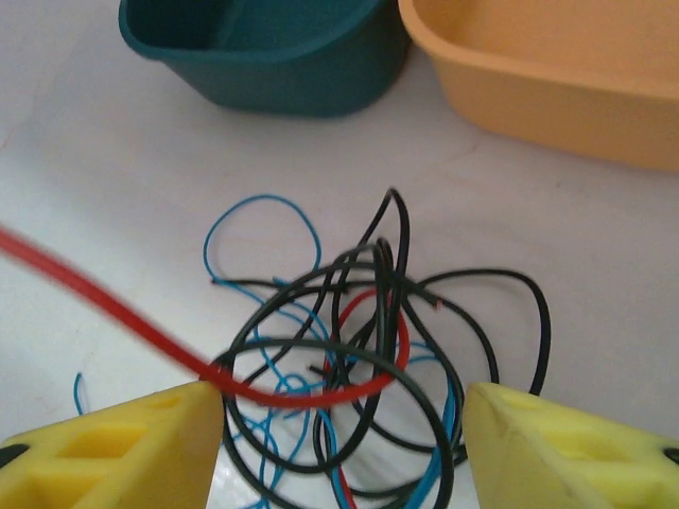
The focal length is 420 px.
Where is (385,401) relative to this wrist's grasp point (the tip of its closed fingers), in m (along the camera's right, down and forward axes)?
(0.020, 0.032, 0.091)

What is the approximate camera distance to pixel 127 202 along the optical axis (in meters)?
0.278

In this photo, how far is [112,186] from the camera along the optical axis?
28.8 centimetres

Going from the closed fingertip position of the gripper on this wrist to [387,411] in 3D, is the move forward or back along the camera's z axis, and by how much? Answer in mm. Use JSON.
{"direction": "forward", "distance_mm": 89}

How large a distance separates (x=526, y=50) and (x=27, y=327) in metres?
0.344

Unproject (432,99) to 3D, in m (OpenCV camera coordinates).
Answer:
(0.051, -0.083, 0.223)

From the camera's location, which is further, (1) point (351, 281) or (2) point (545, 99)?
(1) point (351, 281)

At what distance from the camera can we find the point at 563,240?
0.590 ft

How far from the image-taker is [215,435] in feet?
0.300

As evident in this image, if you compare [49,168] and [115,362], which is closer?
[115,362]

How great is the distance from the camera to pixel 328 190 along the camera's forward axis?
228 mm

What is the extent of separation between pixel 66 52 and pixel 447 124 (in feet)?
1.129

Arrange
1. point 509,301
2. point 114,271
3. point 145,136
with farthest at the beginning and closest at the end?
point 145,136 → point 114,271 → point 509,301

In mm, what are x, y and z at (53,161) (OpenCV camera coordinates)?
(-220, -72, 319)

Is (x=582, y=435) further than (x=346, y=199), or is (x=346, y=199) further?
(x=346, y=199)

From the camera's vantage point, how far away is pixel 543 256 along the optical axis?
0.181 metres

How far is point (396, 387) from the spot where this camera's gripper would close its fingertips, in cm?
9.8

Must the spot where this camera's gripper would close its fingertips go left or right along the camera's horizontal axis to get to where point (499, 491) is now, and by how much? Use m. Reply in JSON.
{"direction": "right", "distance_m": 0.028}

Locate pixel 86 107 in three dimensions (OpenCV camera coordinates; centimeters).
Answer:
(-19.8, -11.6, 32.5)

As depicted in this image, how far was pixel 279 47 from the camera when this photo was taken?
0.887ft

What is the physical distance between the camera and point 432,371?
0.597ft

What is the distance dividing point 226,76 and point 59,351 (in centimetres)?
19.7

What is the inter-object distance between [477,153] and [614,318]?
0.095 m

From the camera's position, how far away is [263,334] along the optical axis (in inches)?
8.45

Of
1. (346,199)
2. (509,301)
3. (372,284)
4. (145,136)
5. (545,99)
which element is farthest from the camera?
(145,136)

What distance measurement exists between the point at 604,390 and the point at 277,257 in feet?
0.522

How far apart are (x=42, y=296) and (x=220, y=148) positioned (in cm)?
15.7
